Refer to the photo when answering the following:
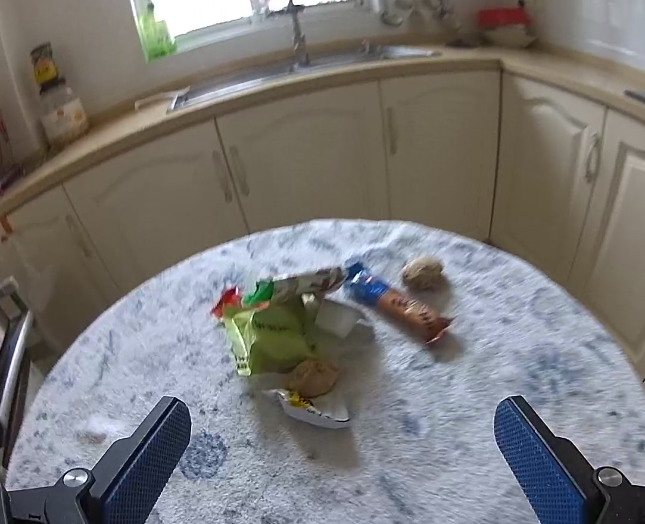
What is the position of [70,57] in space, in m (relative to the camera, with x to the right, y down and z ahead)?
(-0.960, -0.801, 0.989)

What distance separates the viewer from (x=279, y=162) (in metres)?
0.92

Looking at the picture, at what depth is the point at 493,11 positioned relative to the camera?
1.23 metres

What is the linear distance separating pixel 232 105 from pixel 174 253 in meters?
0.43

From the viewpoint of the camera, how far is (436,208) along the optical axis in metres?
1.17

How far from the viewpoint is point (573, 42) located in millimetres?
1073

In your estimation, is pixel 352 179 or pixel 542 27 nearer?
pixel 352 179

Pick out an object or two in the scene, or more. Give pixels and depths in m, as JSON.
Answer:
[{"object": "crumpled brown ball", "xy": [423, 273], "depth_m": 0.306}, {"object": "white wrapper", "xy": [315, 408], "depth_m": 0.225}, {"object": "green wrapper", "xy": [271, 340], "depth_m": 0.263}]

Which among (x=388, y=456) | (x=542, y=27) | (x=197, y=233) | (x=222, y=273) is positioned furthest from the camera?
(x=542, y=27)

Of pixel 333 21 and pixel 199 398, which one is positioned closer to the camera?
pixel 199 398

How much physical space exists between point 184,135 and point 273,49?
0.68m

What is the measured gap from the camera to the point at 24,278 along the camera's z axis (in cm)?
78.5

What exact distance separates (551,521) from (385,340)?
223 millimetres

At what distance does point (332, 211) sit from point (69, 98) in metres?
1.03

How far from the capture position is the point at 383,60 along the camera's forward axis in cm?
91.8

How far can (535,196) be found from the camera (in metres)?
1.02

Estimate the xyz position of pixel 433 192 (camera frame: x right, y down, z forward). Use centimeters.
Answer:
(35.1, -22.8, 112.4)

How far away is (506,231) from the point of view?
4.019 feet
